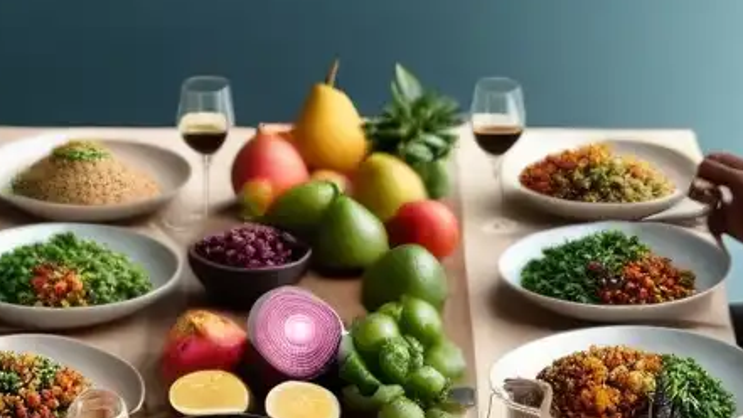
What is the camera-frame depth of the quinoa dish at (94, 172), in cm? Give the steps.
Edge pixels: (11, 184), (157, 184)
Physical size parallel to the image plane ≈ 25.0 cm
Size in the image = 157 − 11 = 146 px
Focal length ≈ 1810 px
Depth = focal length × physical size ÷ size in the image = 1810 × 25.0 ÷ 146 = 309.9 cm
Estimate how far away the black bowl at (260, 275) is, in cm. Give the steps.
Edge pixels: (188, 262), (310, 262)
Physical size parallel to the image plane ≈ 18.7 cm
Size in the image = 310 − 188 = 122 px
Depth = focal length × physical size ÷ size in the image = 1810 × 18.7 ÷ 122 = 277.4 cm
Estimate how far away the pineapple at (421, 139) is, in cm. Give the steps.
Edge pixels: (365, 120), (452, 180)
Physical size parallel to the image plane ≈ 18.4 cm
Size in the image = √((452 − 365)² + (180 − 120)²) = 106 px
Depth = focal length × physical size ÷ size in the image = 1810 × 18.4 ÷ 106 = 314.2 cm
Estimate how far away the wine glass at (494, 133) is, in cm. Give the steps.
Edge pixels: (497, 76), (497, 178)
Physical size parallel to the image plane ≈ 17.0 cm
Size in the image = 178 − 76 = 102 px
Depth = focal length × physical size ÷ size in the image = 1810 × 17.0 ÷ 102 = 301.7 cm
